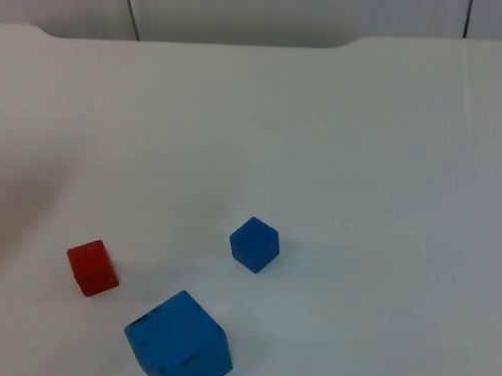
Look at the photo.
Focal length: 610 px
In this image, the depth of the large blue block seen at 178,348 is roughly 0.400 meters.
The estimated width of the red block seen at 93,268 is 0.030 meters.
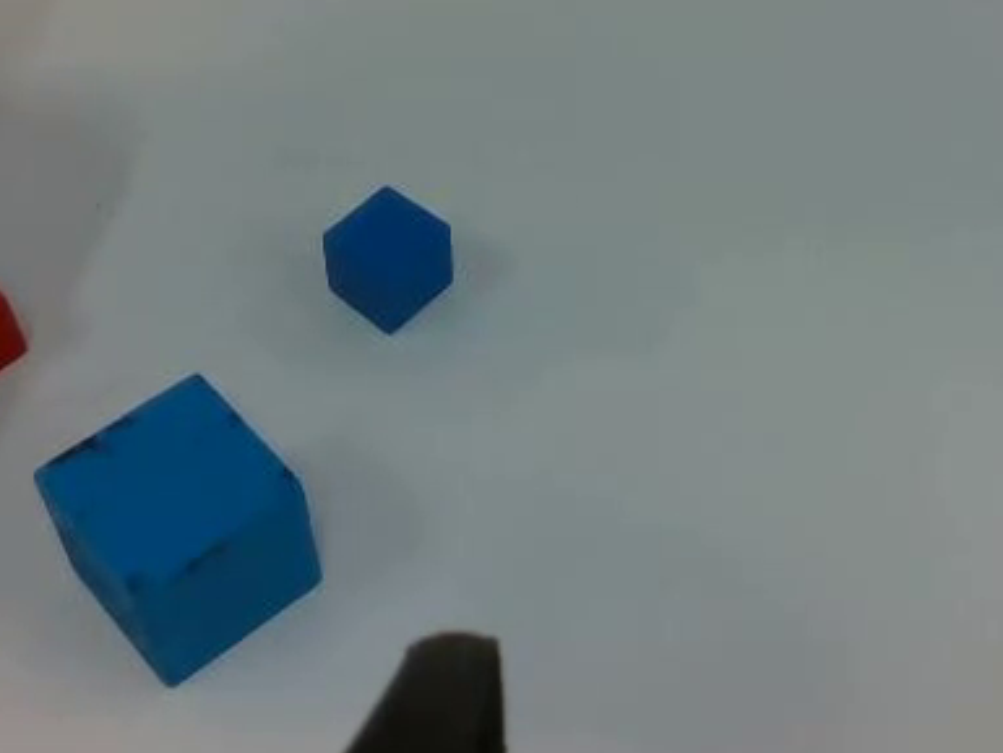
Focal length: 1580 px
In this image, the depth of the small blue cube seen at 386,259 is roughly 0.482 meters.
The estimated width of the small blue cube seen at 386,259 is 0.042 meters.
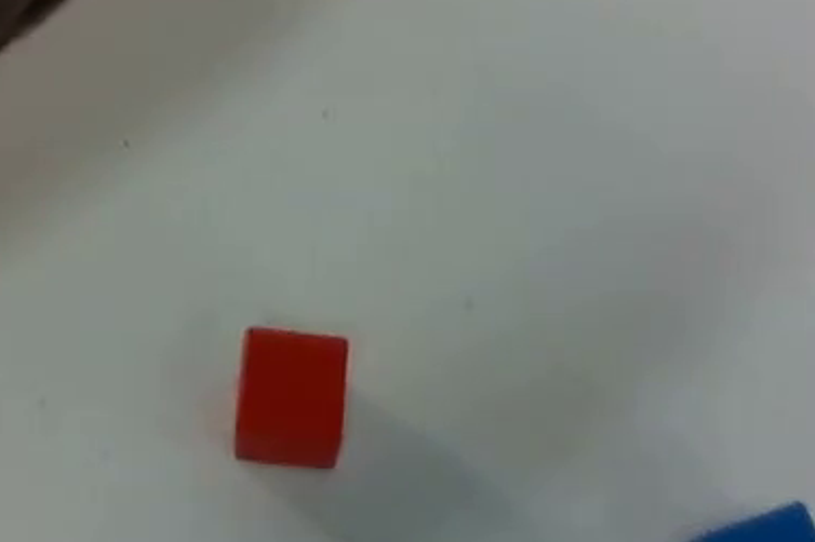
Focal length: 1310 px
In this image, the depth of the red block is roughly 0.345 meters.
